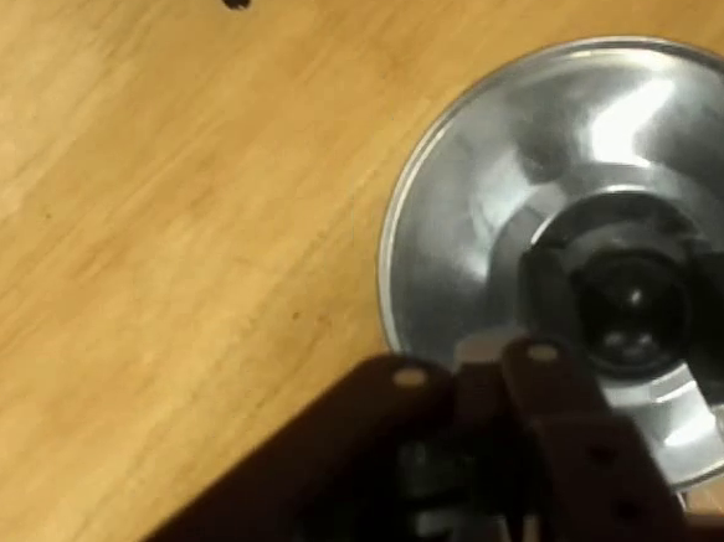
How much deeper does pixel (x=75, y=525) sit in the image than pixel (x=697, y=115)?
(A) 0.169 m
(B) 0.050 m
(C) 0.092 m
(A) 0.169 m

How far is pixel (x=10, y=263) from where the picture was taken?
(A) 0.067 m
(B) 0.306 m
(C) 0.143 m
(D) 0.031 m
(B) 0.306 m

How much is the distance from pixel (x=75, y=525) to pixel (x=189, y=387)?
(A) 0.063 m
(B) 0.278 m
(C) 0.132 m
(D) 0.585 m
(A) 0.063 m

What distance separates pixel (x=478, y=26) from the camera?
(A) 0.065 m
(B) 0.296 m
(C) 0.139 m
(B) 0.296 m

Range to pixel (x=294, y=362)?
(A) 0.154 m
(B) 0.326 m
(B) 0.326 m

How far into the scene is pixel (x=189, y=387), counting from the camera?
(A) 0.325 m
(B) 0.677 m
(A) 0.325 m

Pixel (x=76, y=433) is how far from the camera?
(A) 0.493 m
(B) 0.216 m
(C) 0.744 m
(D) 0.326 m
(D) 0.326 m

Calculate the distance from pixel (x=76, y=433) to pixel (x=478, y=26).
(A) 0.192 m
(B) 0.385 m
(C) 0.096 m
(A) 0.192 m

